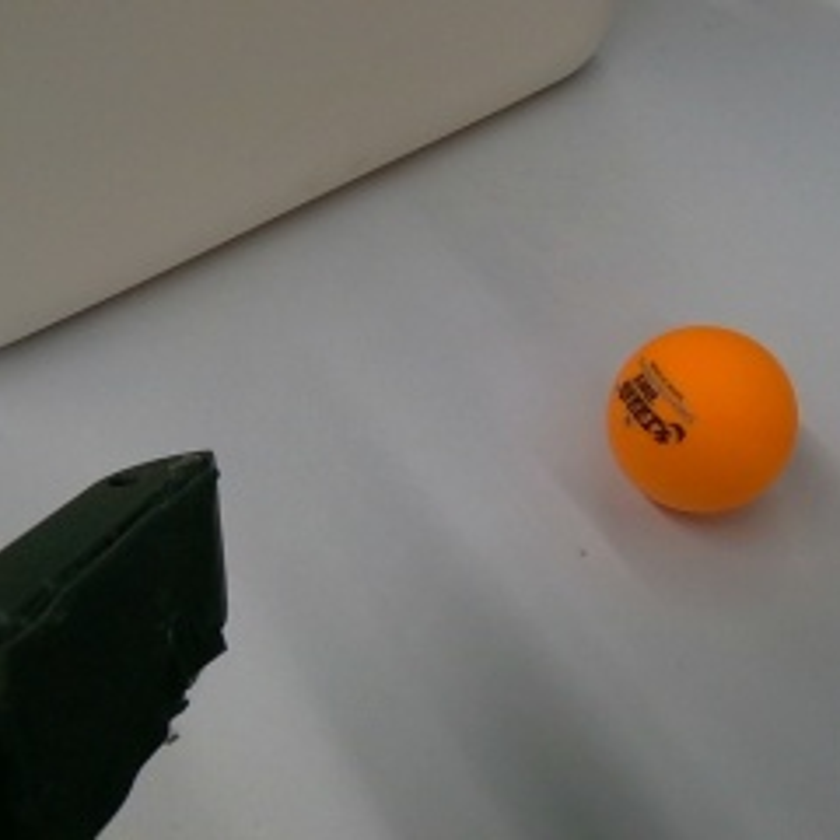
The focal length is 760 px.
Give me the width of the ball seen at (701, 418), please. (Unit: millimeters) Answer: Probably around 37 mm.
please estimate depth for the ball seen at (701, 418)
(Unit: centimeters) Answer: The ball seen at (701, 418) sits about 14.8 cm away.
